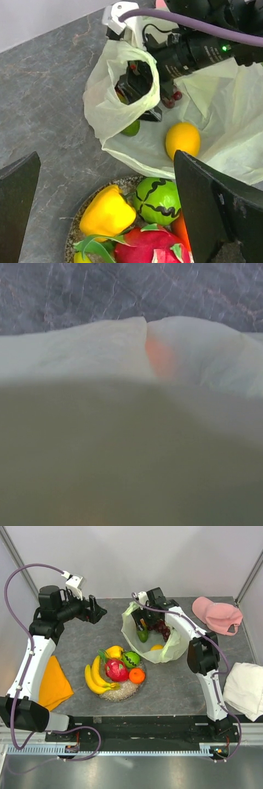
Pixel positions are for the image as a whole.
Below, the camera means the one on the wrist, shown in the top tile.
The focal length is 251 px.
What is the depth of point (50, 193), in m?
0.453
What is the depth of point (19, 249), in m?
0.116
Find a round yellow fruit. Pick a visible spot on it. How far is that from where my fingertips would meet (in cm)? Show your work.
Where the fingertips would meet: at (106, 157), depth ≈ 14.9 cm
Round yellow fruit: at (182, 140), depth ≈ 48.1 cm
Ahead = object depth - fingertip depth = 48.1 - 14.9 = 33.2 cm
Right of the fingertips ≈ 14.4 cm
Down from the fingertips ≈ 0.8 cm
Straight-line distance = √(ahead² + right² + down²) = √(33.2² + 14.4² + 0.8²) = 36.2 cm
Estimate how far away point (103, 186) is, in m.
0.454
